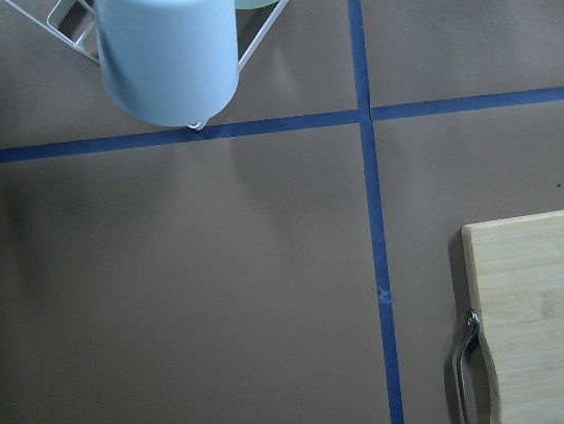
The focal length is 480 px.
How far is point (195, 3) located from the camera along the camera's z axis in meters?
0.199

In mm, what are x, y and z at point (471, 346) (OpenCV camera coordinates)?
(137, 96, 345)

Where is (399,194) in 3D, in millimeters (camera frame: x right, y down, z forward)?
(85, -12, 347)

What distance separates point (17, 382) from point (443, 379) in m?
0.307

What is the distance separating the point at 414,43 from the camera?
0.345 metres

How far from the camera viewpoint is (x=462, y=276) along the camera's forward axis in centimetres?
34.7

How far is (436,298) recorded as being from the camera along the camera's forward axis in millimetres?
347

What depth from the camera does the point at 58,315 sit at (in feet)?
1.155

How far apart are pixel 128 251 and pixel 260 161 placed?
11.4 cm

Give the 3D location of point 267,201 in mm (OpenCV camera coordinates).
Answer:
(-10, -8, 349)

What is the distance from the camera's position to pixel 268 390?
35.0 centimetres

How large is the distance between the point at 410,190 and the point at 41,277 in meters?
0.272

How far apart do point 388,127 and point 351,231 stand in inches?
3.10

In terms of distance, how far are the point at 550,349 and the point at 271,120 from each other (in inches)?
9.94

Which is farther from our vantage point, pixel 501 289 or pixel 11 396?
pixel 11 396

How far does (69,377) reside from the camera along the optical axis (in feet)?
1.156

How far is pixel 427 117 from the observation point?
0.345m

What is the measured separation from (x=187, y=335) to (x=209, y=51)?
209mm

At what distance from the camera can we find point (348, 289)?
0.349 metres
